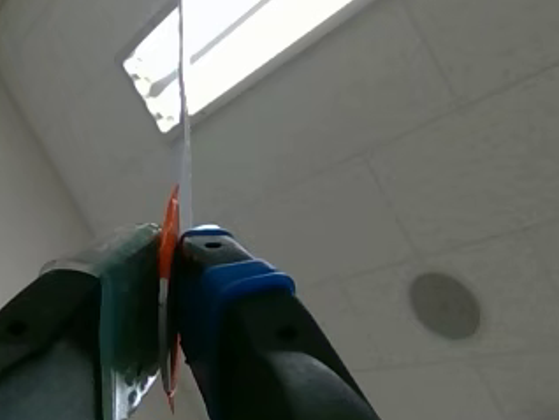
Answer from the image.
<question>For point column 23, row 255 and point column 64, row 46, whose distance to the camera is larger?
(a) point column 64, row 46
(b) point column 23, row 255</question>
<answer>(b)</answer>
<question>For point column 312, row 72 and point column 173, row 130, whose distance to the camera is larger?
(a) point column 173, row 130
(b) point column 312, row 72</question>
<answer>(a)</answer>
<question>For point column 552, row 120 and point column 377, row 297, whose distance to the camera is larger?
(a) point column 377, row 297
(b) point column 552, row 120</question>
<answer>(a)</answer>
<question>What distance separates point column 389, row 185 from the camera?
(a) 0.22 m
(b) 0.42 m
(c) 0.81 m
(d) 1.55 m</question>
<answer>(d)</answer>
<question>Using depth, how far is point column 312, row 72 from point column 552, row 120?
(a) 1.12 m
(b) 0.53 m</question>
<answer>(b)</answer>
